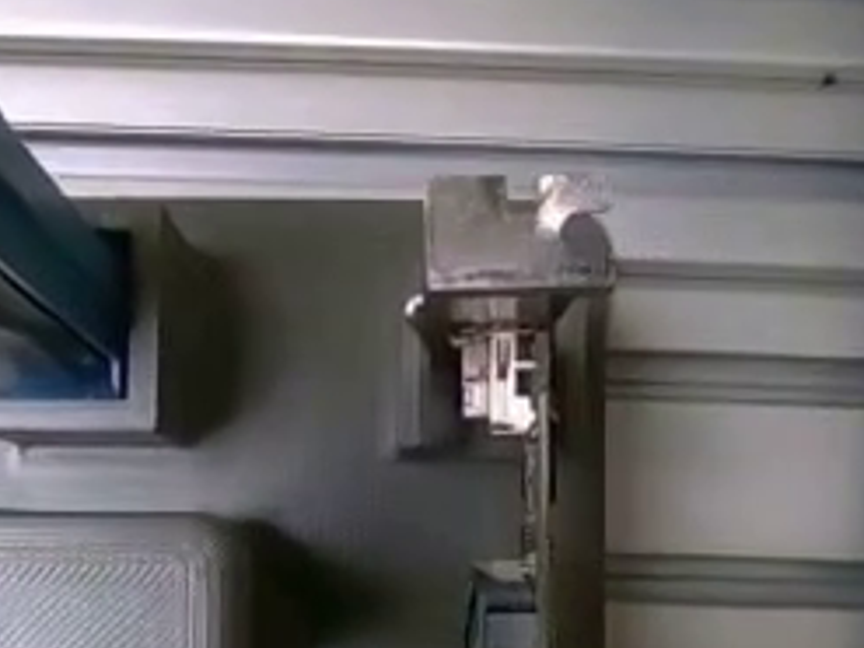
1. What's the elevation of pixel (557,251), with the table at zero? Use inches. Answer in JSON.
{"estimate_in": 4.9}
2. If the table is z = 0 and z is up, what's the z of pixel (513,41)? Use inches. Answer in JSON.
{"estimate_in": 0.0}
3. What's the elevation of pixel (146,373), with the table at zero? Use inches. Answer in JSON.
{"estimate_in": 1.8}
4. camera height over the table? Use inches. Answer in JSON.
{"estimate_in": 10.4}
